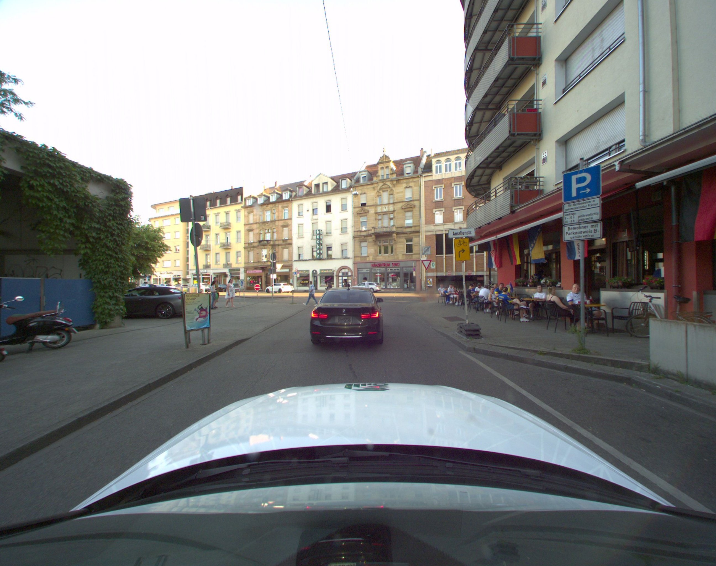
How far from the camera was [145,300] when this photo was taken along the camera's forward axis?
449 inches

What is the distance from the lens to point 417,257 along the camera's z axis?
1531 inches

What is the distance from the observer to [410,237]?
39379mm

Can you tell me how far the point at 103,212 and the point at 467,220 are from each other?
15076 millimetres

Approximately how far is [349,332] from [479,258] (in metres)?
34.4

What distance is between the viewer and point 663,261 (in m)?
6.27

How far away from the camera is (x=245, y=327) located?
9.38 metres

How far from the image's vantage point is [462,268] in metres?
36.8

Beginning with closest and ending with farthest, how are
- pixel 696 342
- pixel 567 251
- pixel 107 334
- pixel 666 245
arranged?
pixel 696 342 → pixel 666 245 → pixel 107 334 → pixel 567 251

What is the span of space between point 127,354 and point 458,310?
1226 cm

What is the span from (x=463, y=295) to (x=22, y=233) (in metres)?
18.6

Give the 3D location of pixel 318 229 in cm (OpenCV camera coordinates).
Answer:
(-759, -864, 4533)

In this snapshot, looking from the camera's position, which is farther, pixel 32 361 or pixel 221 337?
pixel 221 337

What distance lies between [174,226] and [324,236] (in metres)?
39.0

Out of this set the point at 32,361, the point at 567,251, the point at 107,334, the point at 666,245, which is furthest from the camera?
the point at 567,251

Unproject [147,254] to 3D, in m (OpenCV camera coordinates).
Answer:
(-17.50, -2.15, 21.76)

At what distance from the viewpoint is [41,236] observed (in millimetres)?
8734

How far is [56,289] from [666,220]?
15679 millimetres

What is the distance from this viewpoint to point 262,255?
161 ft

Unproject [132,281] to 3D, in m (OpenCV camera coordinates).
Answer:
(-8.28, 0.01, 9.63)

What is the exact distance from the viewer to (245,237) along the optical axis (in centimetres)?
5153

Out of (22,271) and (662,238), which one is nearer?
(662,238)

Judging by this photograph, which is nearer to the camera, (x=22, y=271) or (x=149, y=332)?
(x=149, y=332)
